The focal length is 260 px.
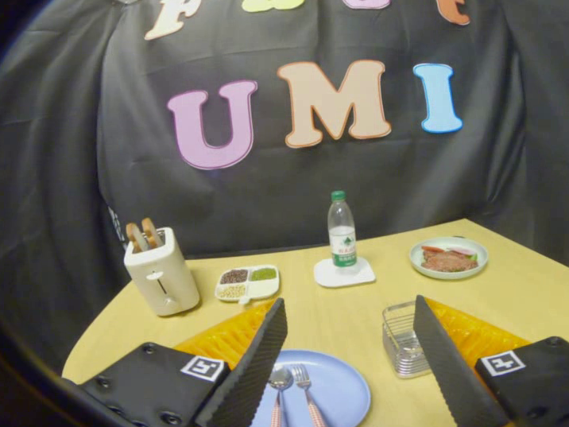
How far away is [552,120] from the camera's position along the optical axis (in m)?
0.477

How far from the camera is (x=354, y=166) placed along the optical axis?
77.7 cm

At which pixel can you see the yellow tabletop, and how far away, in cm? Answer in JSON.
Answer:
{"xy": [539, 285], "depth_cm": 31.8}

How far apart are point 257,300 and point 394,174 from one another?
0.600 meters

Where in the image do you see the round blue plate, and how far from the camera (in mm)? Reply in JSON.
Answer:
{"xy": [344, 391], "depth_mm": 266}

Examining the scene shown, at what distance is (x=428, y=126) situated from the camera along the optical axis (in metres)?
0.712

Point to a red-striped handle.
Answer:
(276,426)

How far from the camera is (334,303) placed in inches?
19.35

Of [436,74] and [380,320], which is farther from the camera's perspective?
[436,74]

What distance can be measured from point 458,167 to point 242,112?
0.747 m

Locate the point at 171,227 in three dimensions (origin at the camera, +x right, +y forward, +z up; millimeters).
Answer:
(-417, 885, -62)

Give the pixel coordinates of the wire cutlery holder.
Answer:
[400,341]

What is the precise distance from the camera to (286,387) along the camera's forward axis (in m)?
0.292

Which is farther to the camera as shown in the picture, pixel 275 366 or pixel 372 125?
pixel 372 125

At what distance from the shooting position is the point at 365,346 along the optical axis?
35.6 centimetres

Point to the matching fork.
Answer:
[311, 405]

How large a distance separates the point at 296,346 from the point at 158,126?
837 mm

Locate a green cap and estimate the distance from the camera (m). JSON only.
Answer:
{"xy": [338, 196], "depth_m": 0.560}

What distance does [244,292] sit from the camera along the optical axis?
0.565 meters

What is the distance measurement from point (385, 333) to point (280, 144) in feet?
2.152

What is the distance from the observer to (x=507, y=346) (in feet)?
0.198

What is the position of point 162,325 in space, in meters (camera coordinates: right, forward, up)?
(-0.290, 0.482, -0.280)

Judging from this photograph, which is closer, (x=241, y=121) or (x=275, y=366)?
(x=275, y=366)
